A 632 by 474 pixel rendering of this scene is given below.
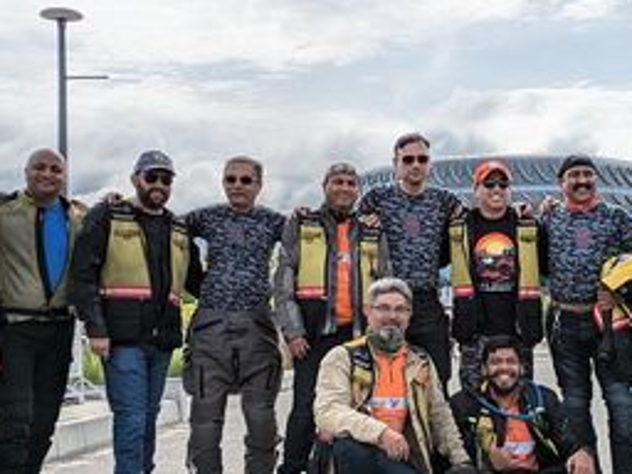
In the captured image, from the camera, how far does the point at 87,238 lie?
648 centimetres

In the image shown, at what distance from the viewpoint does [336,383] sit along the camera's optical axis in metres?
6.13

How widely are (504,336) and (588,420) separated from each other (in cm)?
72

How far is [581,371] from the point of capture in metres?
6.76

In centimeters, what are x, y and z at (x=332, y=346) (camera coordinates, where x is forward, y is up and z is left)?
(680, -62, -9)

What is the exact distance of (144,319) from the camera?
21.6 feet

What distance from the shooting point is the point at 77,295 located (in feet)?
21.1

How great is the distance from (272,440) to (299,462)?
1.31ft

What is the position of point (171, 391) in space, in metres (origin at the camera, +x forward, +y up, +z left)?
(17.62, -2.25, 2.09)

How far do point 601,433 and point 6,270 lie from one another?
682cm

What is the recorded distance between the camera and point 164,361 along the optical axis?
22.3 ft

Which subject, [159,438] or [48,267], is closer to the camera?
[48,267]

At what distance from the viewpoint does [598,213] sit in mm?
6810

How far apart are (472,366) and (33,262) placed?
8.07 feet

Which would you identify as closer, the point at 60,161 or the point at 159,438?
the point at 60,161

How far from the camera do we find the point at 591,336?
6695 mm

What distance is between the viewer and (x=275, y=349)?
7001mm

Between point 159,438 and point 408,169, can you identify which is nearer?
point 408,169

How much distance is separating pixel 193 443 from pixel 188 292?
2.89ft

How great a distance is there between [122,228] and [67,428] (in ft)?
18.0

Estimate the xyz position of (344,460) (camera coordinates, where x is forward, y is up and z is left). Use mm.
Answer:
(5877, -1104, -140)
